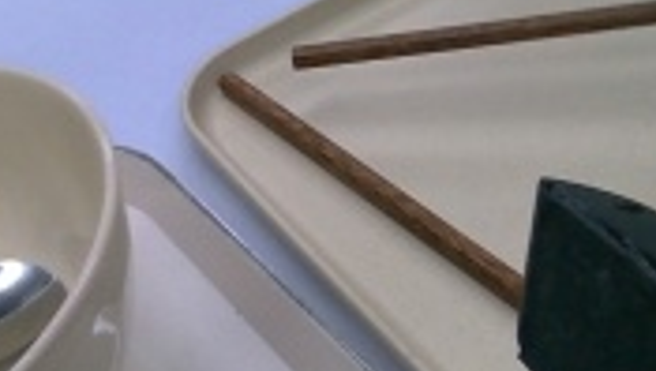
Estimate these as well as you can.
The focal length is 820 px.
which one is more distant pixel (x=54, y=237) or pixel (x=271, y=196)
pixel (x=271, y=196)
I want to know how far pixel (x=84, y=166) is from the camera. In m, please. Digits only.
0.181
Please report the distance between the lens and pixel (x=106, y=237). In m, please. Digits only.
0.143
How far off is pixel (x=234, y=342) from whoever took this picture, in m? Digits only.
0.204
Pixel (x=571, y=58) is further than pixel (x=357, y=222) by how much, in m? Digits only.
0.042
